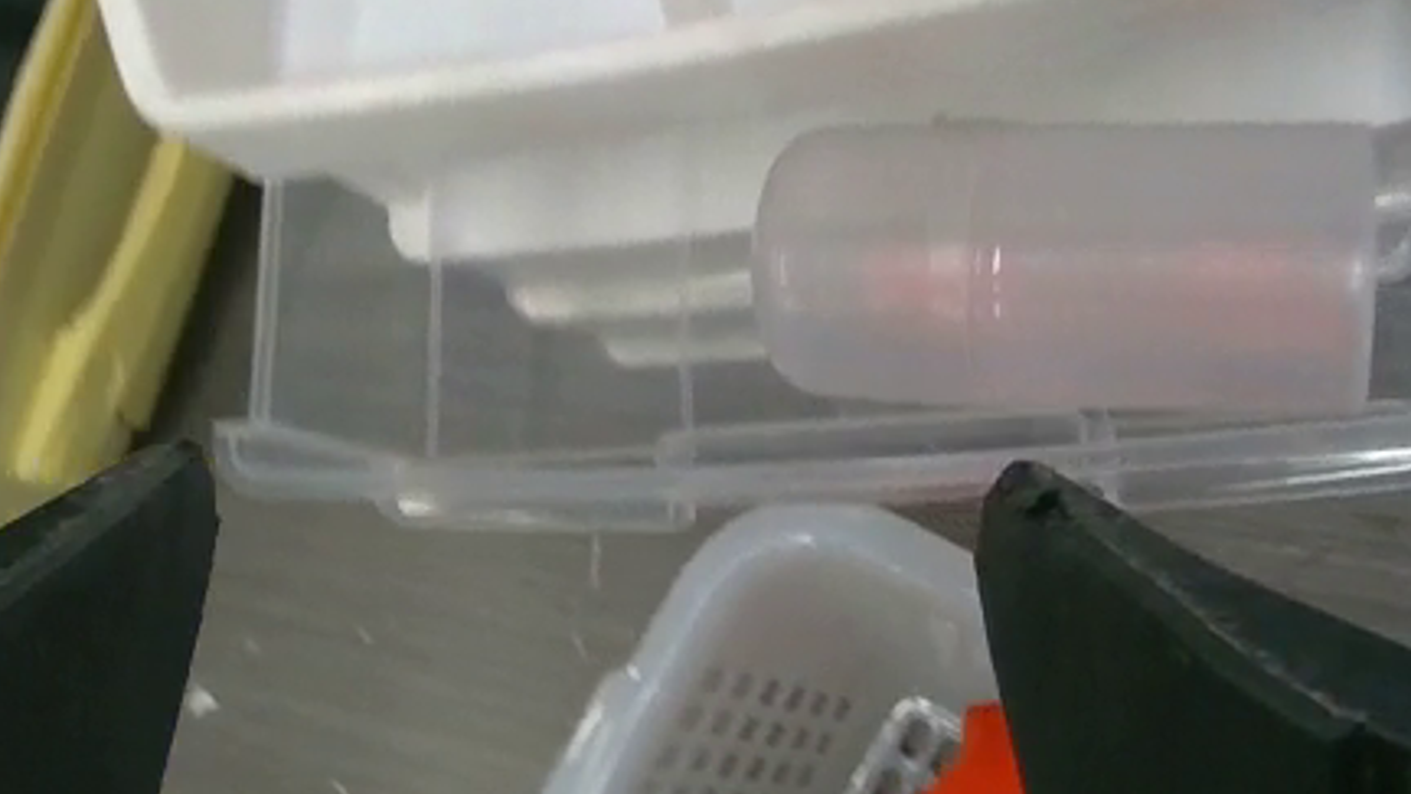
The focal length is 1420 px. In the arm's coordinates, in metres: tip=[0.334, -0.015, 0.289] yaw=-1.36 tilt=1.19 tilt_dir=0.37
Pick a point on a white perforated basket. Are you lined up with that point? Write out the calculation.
White perforated basket: at (821, 612)
Where the gripper would land if it went straight down: (901, 623)
Gap right in the picture ≈ -0.019 m
Gap up in the picture ≈ 0.003 m
Picture right, in the arm's axes = (cos(yaw), sin(yaw)) = (cos(-1.36), sin(-1.36)) = (0.209, -0.978)
Picture up, in the arm's axes = (-sin(yaw), cos(yaw)) = (0.978, 0.209)
Move = gap right × picture right + gap up × picture up = -0.019 × (0.209, -0.978) + 0.003 × (0.978, 0.209) = (-0.001, 0.019) m
New position = tip + move = (0.334, -0.015) + (-0.001, 0.019) = (0.333, 0.004) m
Length of the move = √((-0.001)² + 0.019²) = 0.019 m
Lined up (within 0.02 m)? 0.019 < 0.02, so yes
